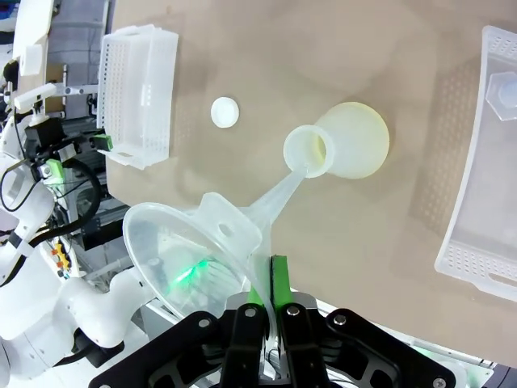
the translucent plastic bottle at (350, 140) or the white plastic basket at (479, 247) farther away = The white plastic basket
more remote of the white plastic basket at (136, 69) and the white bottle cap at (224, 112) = The white plastic basket
